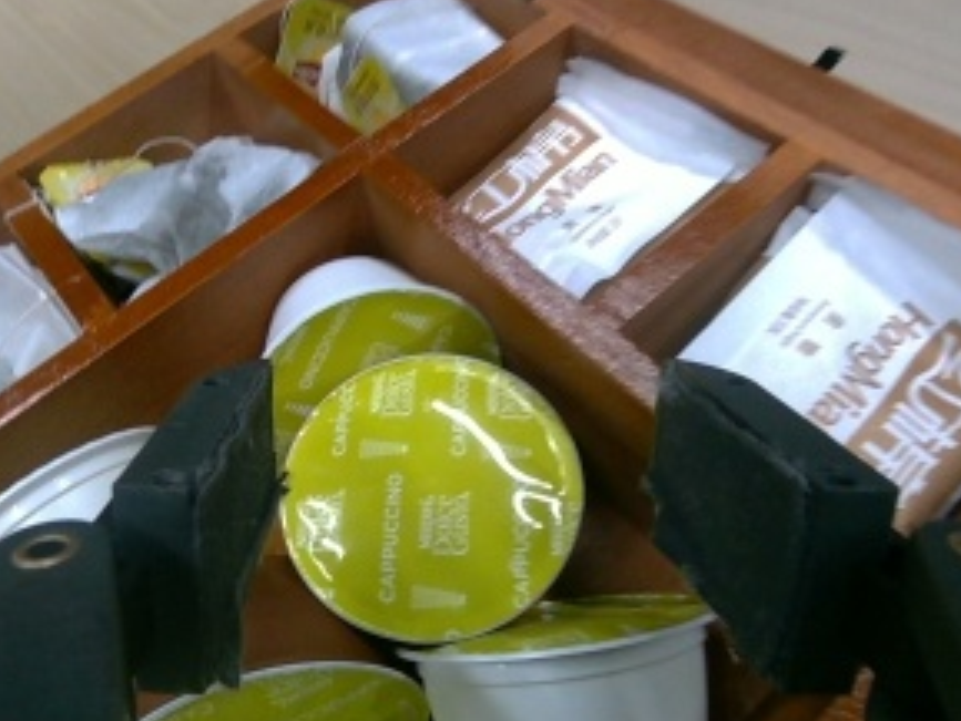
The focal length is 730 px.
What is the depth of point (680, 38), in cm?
16.0
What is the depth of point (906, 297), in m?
0.130
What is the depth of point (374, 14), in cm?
18.2
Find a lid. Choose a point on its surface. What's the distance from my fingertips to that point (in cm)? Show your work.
Where the fingertips would meet: at (458, 403), depth ≈ 11.2 cm
Lid: at (433, 473), depth ≈ 12.7 cm
Forward = object depth − fingertip depth = 12.7 − 11.2 = 1.5 cm
Right of the fingertips ≈ -0.3 cm
Down from the fingertips ≈ 1.3 cm
Distance = √(forward² + right² + down²) = √(1.5² + (-0.3)² + 1.3²) = 2.0 cm
